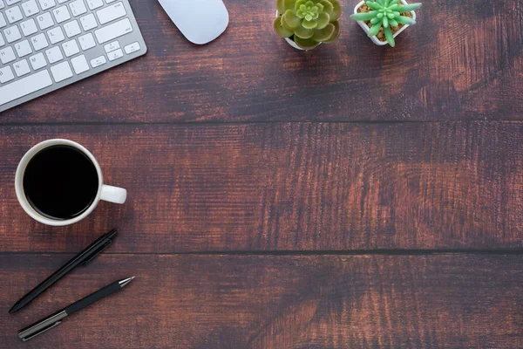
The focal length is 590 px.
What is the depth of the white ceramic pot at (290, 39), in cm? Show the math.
Edge pixels: (276, 10), (309, 49)
Actual span parallel to the image plane ≈ 6.9 cm
Apparent span = √((309 - 276)² + (49 - 10)²) = 51 px
Depth = focal length · actual span / apparent span = 590 · 6.9 / 51 = 79.8 cm
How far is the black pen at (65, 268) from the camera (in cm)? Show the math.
Edge pixels: (10, 313), (117, 231)
Actual span parallel to the image plane ≈ 18.5 cm
Apparent span = √((117 - 10)² + (313 - 231)²) = 135 px
Depth = focal length · actual span / apparent span = 590 · 18.5 / 135 = 80.9 cm
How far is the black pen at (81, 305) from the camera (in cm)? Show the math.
Edge pixels: (18, 337), (135, 277)
Actual span parallel to the image plane ≈ 17.9 cm
Apparent span = √((135 - 18)² + (337 - 277)²) = 131 px
Depth = focal length · actual span / apparent span = 590 · 17.9 / 131 = 80.6 cm
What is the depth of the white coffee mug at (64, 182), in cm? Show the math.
Edge pixels: (14, 190), (126, 190)
Actual span parallel to the image plane ≈ 14.1 cm
Apparent span = 126 - 14 = 112 px
Depth = focal length · actual span / apparent span = 590 · 14.1 / 112 = 74.3 cm
